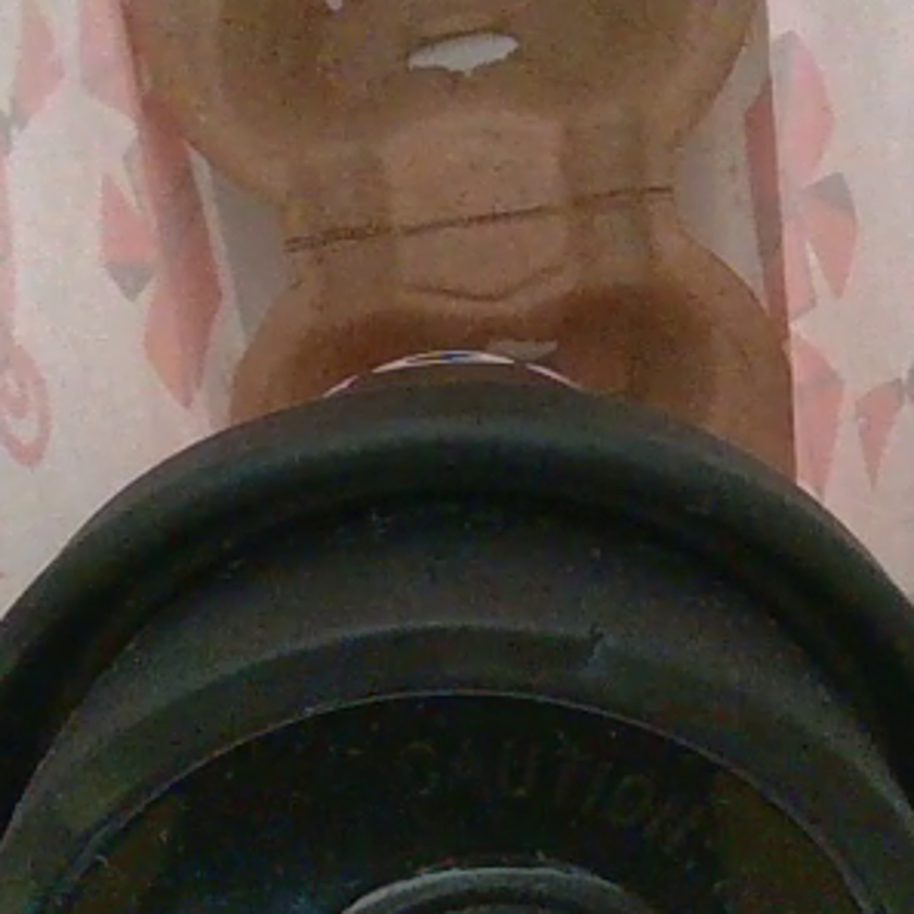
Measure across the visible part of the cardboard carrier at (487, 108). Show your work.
Actual size ≈ 9.3 cm
Endpoints: (184, 129), (718, 93)
Size in pixels = √((718 − 184)² + (129 − 93)²) = 535 px
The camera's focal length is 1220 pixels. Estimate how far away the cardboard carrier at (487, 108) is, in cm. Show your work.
Distance = focal length × actual size ÷ size in pixels = 1220 × 9.3 ÷ 535 = 21.2 cm
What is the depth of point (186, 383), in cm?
21.5
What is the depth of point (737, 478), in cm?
8.5
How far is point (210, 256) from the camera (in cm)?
23.3
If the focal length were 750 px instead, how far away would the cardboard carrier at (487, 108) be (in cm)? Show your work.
Distance = focal length × actual size ÷ size in pixels = 750 × 9.3 ÷ 535 = 13.0 cm
